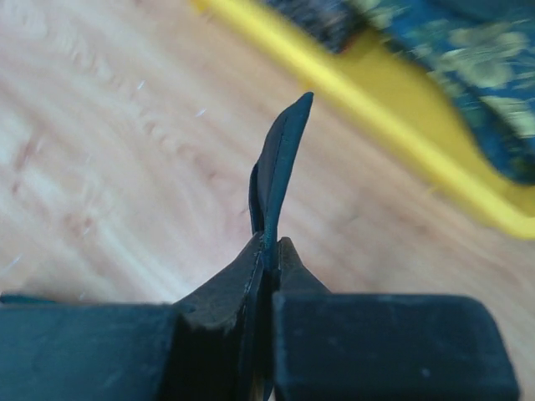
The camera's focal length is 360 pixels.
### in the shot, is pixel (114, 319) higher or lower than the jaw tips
lower

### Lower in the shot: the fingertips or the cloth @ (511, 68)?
the fingertips

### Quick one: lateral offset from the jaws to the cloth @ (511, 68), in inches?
right by 5.6 in

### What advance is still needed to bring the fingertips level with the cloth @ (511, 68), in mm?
approx. 120 mm

